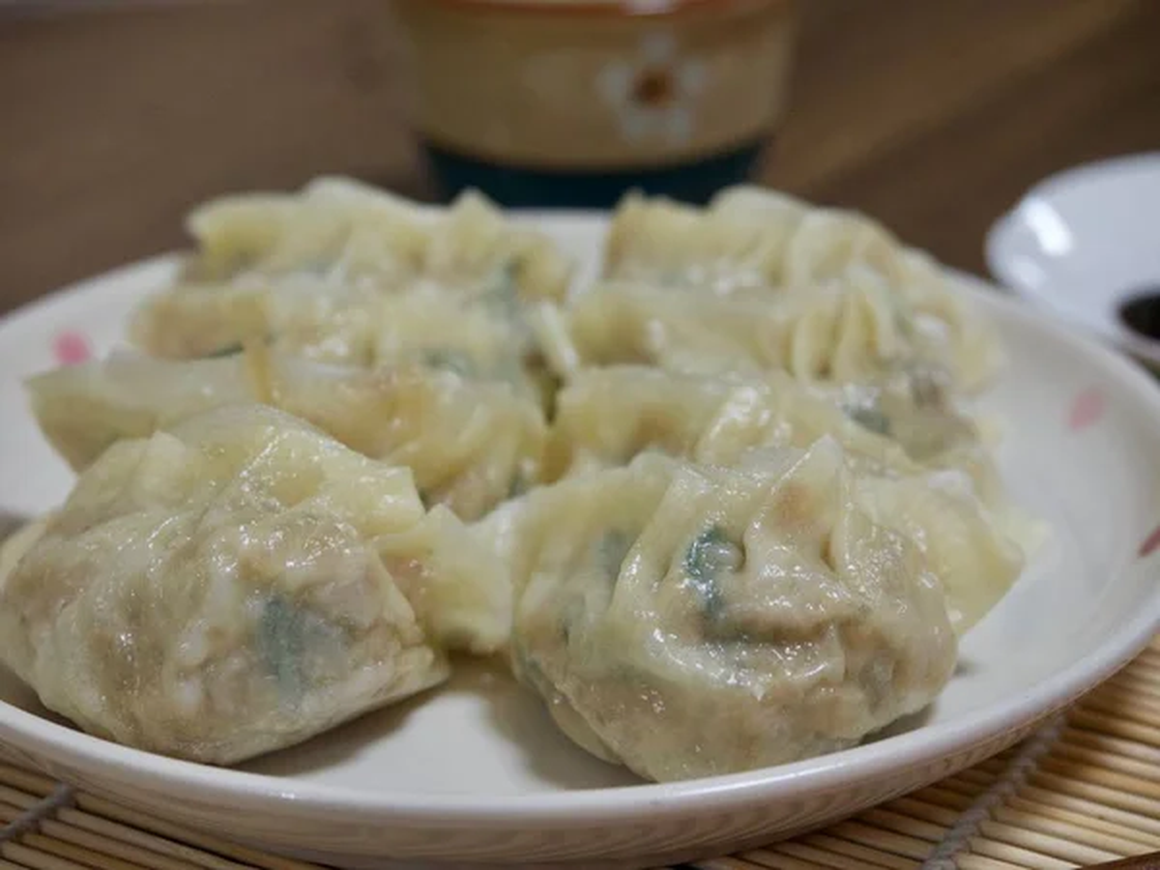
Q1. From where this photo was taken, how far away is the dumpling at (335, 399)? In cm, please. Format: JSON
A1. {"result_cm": 33.6}

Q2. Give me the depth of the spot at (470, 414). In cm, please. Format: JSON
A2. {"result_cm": 34.2}

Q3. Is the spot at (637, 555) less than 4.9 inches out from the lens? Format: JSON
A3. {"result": false}

